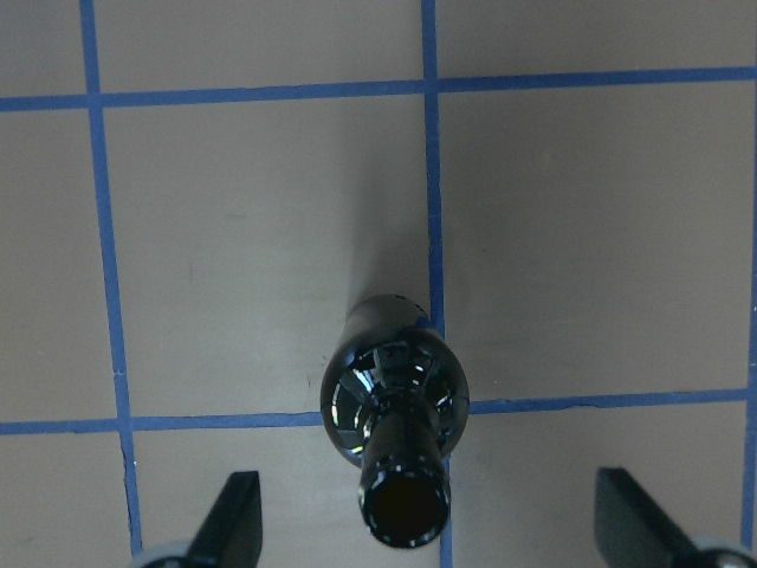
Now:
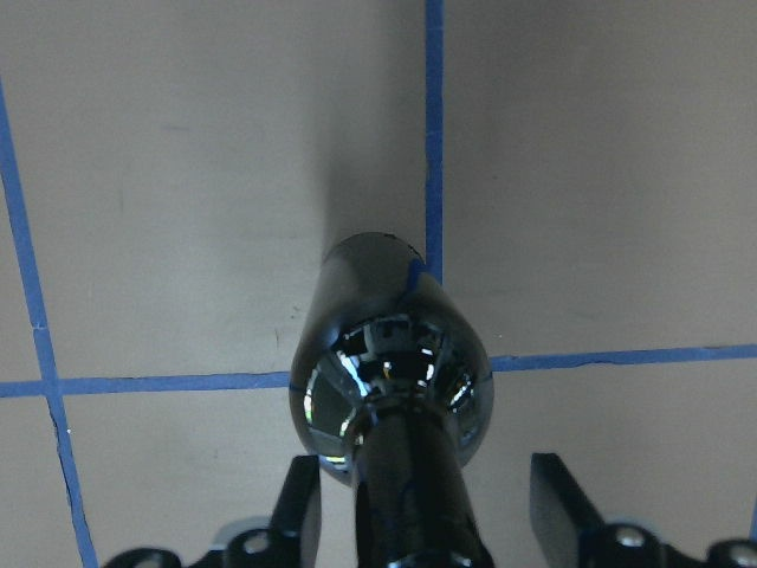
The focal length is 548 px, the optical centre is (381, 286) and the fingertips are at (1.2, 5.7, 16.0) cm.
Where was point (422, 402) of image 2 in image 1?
[415, 395]
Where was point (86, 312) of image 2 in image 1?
[157, 361]
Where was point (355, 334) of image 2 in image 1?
[367, 355]
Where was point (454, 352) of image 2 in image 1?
[440, 370]
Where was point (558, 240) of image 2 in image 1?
[539, 301]
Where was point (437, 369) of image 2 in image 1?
[426, 380]
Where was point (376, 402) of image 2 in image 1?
[378, 394]
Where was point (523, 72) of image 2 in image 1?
[502, 170]
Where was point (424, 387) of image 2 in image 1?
[416, 385]
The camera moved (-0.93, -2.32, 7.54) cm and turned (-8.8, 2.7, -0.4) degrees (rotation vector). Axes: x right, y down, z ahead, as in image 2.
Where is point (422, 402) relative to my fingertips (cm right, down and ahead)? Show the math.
In image 1: (415, 395)
Lens distortion: small
Without the rotation = (415, 395) rotated by (8.8, -2.7, 0.4) degrees = (388, 309)
Shift in y = 309 − 402 = -93 px
Pixels from centre = 309 − 286 = 23 px
Depth = (focal length × move down − pixels from centre × move ahead) / shift = (548 × (-2.32) − 23 × 7.54) / (-93) = (-1271.36 − 173.42) / (-93) = -1444.78 / (-93) = 15.5 cm
Right of the camera = (x − centre x) × depth / focal length = (422 − 381) × 15.5 / 548 = 1.2 cm
Down from the camera = (y − centre y) × depth / focal length = (402 − 286) × 15.5 / 548 = 3.3 cm
Offset = (right, down, depth) − fingertips = (1.2, 3.3, 15.5) − (1.2, 5.7, 16.0) = (0.0, -2.4, -0.5) cm
Between the fingers? no
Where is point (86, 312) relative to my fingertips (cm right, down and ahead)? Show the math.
In image 1: (157, 361)
Lens distortion: small
Without the rotation = (157, 361) rotated by (8.8, -2.7, 0.4) degrees = (128, 275)
Shift in x = 128 − 86 = 42 px
Pixels from centre = 128 − 381 = -253 px
Depth = (focal length × move right − pixels from centre × move ahead) / shift = (548 × (-0.93) − (-253) × 7.54) / 42 = (-509.64 − (-1907.62)) / 42 = 1397.98 / 42 = 33.3 cm
Right of the camera = (x − centre x) × depth / focal length = (86 − 381) × 33.3 / 548 = -17.9 cm
Down from the camera = (y − centre y) × depth / focal length = (312 − 286) × 33.3 / 548 = 1.6 cm
Offset = (right, down, depth) − fingertips = (-17.9, 1.6, 33.3) − (1.2, 5.7, 16.0) = (-19.1, -4.1, 17.3) cm
Between the fingers? no
